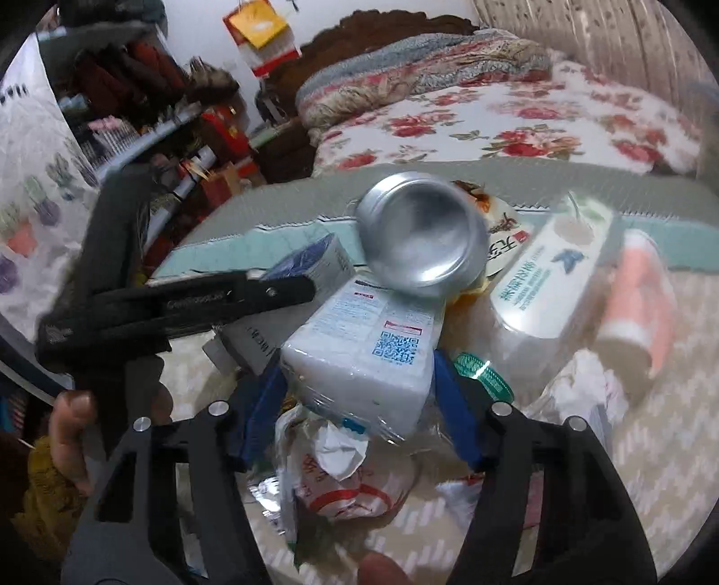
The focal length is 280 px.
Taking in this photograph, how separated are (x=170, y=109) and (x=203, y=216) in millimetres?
774

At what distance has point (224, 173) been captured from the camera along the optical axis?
1.295 meters

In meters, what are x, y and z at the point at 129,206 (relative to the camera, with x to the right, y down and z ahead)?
(-0.131, -0.048, 0.112)

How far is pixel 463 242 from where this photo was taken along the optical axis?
0.425 ft

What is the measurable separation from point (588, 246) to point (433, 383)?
128 millimetres

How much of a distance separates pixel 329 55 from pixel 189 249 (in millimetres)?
1865

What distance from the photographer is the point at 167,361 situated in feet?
0.926

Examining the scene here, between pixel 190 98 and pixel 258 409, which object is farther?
pixel 190 98

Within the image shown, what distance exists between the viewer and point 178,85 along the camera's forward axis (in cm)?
104.1

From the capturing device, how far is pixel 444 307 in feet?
0.471

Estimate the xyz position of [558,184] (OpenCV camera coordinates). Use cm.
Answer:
(25.2, -13.5, 26.5)

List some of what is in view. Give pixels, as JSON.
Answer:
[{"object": "mustard-yellow knitted sleeve", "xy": [43, 491]}]

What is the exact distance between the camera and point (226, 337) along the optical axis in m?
0.164

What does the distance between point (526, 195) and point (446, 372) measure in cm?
27.5

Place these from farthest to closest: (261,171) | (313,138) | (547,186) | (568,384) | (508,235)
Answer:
1. (261,171)
2. (313,138)
3. (547,186)
4. (508,235)
5. (568,384)

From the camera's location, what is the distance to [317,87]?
4.457 feet

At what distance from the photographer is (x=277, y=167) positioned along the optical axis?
1.629 metres

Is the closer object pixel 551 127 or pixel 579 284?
pixel 579 284
